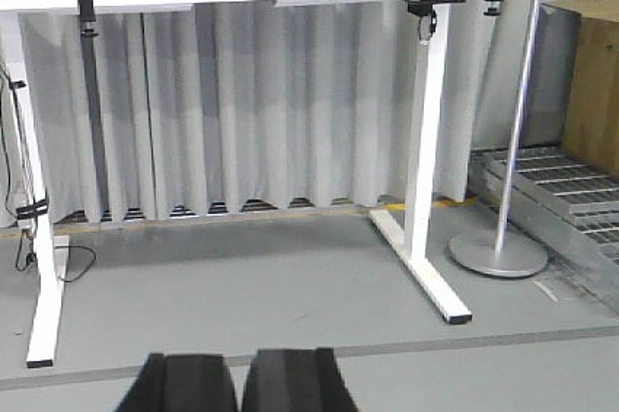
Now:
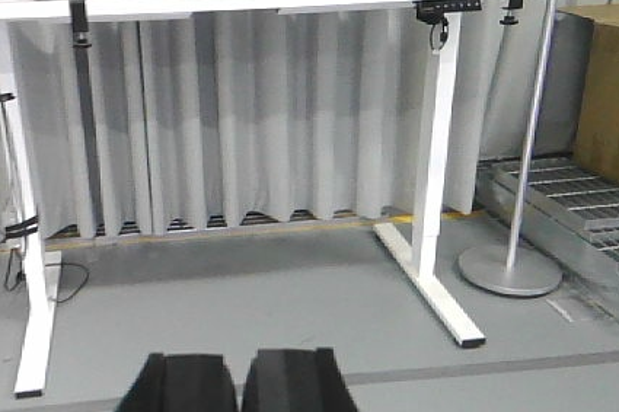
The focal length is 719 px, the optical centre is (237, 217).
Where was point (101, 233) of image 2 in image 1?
[107, 219]
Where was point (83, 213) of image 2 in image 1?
[90, 199]
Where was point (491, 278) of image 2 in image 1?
[480, 261]
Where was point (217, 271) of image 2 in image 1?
[218, 254]
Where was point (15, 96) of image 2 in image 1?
[26, 84]
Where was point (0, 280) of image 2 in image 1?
[11, 261]
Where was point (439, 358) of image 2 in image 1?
[427, 333]
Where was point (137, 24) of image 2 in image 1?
[141, 16]
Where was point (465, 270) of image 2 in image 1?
[455, 253]
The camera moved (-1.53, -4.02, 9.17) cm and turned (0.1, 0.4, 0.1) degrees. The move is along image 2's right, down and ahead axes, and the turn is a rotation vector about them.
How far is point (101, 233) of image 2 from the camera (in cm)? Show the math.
In image 1: (107, 219)
Lens distortion: small
Corrected for the turn = (107, 219) rotated by (-0.1, -0.4, -0.1) degrees = (102, 220)
Shift in y = 220 − 233 = -13 px
Pixels from centre = 220 − 217 = 3 px
Depth = (focal length × move down − pixels from centre × move ahead) ÷ shift = (719 × (-4.02) − 3 × 9.17) ÷ (-13) = (-2890.38 − 27.51) ÷ (-13) = -2917.89 ÷ (-13) = 224.5 cm
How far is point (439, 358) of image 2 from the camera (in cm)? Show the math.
In image 1: (427, 333)
Lens distortion: small
Corrected for the turn = (427, 333) rotated by (-0.1, -0.4, -0.1) degrees = (422, 334)
Shift in y = 334 − 358 = -24 px
Pixels from centre = 334 − 217 = 117 px
Depth = (focal length × move down − pixels from centre × move ahead) ÷ shift = (719 × (-4.02) − 117 × 9.17) ÷ (-24) = (-2890.38 − 1072.89) ÷ (-24) = -3963.27 ÷ (-24) = 165.1 cm
